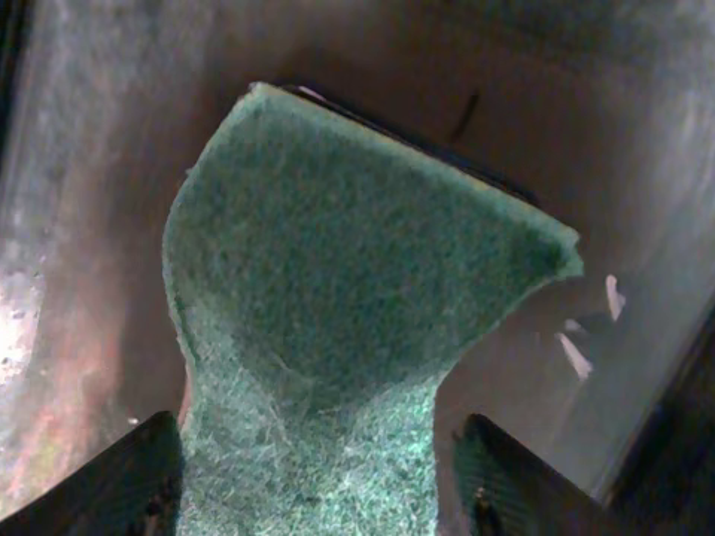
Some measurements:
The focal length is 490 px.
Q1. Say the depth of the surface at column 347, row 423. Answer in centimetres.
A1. 10.2 cm

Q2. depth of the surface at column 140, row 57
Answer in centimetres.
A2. 10.4 cm

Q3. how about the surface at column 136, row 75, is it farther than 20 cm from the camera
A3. nope

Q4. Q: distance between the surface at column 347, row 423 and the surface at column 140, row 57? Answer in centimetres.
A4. 9.2 cm

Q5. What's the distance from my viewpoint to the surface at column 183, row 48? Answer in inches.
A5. 4.1 in

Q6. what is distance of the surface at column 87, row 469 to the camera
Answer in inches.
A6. 2.6 in

